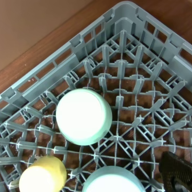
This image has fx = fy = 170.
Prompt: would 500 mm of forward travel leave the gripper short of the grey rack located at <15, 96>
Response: No.

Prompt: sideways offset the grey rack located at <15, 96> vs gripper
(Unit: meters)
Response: It's 0.143 m to the left.

